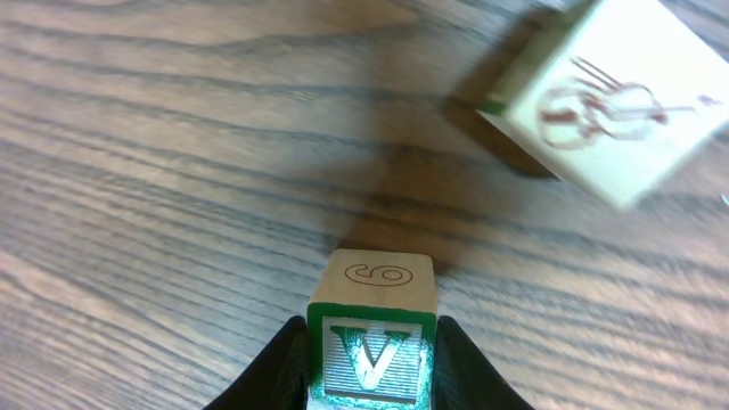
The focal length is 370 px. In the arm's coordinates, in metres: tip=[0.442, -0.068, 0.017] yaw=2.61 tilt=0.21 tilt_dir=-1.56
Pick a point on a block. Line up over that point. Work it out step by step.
Block: pixel (370, 341)
Going straight down, the gripper lands at: (362, 336)
Gap right in the image ~ 0.003 m
Gap up in the image ~ 0.008 m
Image right, in the arm's axes = (cos(yaw), sin(yaw)) = (cos(2.61), sin(2.61)) = (-0.862, 0.507)
Image up, in the arm's axes = (-sin(yaw), cos(yaw)) = (-0.507, -0.862)
Move = gap right * image right + gap up * image up = 0.003 * (-0.862, 0.507) + 0.008 * (-0.507, -0.862) = (-0.007, -0.005) m
Target = tip + move = (0.442, -0.068) + (-0.007, -0.005) = (0.435, -0.073) m
Length of the move = sqrt((-0.007)**2 + (-0.005)**2) = 0.009 m
Already lined up (within 0.02 m)? 0.009 < 0.02, so yes
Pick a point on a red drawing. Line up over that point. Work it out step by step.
Red drawing: pixel (598, 97)
Going straight down, the gripper lands at: (362, 336)
Gap right in the image ~ 0.043 m
Gap up in the image ~ 0.060 m
Image right, in the arm's axes = (cos(yaw), sin(yaw)) = (cos(2.61), sin(2.61)) = (-0.862, 0.507)
Image up, in the arm's axes = (-sin(yaw), cos(yaw)) = (-0.507, -0.862)
Move = gap right * image right + gap up * image up = 0.043 * (-0.862, 0.507) + 0.060 * (-0.507, -0.862) = (-0.067, -0.030) m
Target = tip + move = (0.442, -0.068) + (-0.067, -0.030) = (0.375, -0.098) m
Length of the move = sqrt((-0.067)**2 + (-0.030)**2) = 0.073 m
Already lined up (within 0.02 m)? 0.073 >= 0.02, so no
